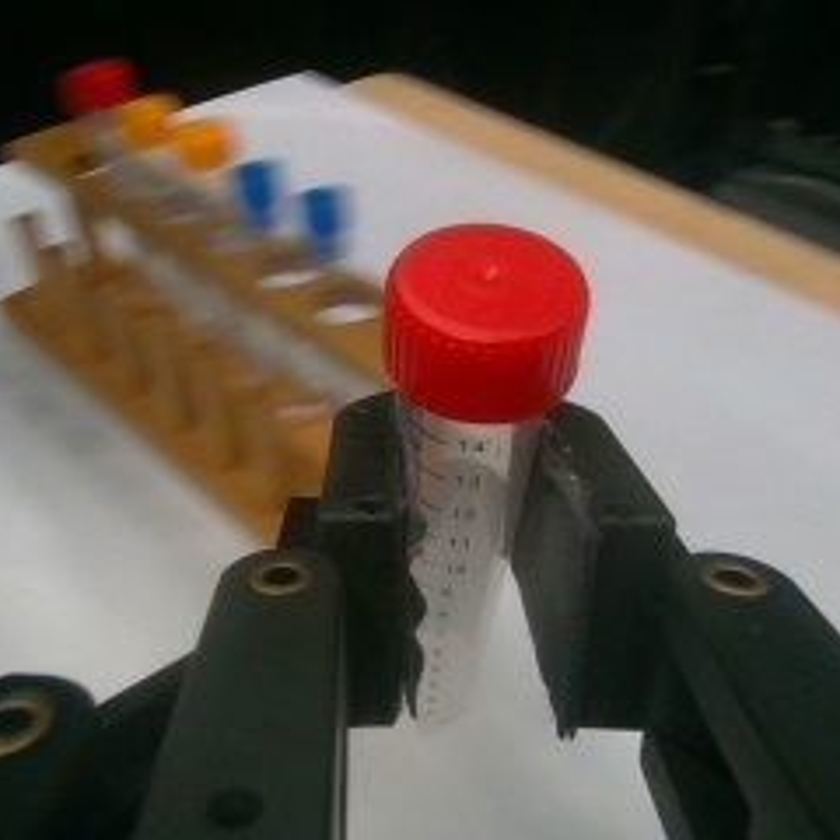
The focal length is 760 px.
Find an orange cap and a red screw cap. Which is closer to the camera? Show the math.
Orange cap: at (148, 113), depth ~ 26.5 cm
Red screw cap: at (488, 292), depth ~ 6.5 cm
Comparison: 6.5 < 26.5
Closer: red screw cap
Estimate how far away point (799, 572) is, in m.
0.28
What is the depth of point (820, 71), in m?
1.89
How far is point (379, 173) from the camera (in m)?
0.51
